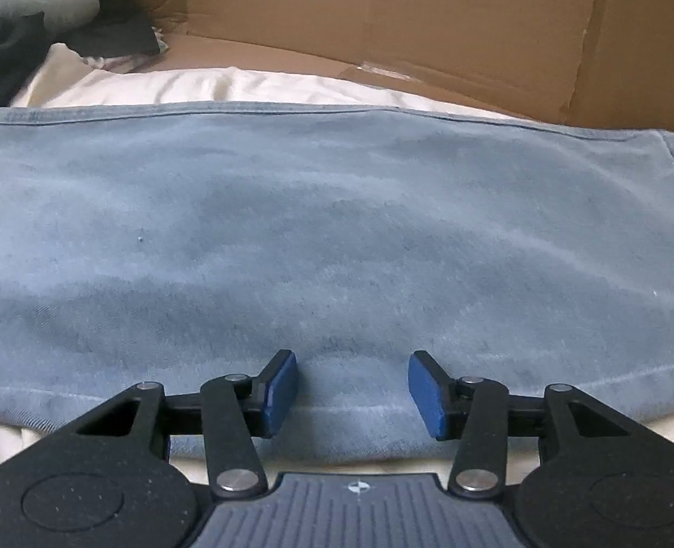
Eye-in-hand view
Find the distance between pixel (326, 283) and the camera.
18.2 cm
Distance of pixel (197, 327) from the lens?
16.7 cm
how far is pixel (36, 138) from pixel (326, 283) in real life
29.9 cm
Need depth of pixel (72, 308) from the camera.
16.9 cm
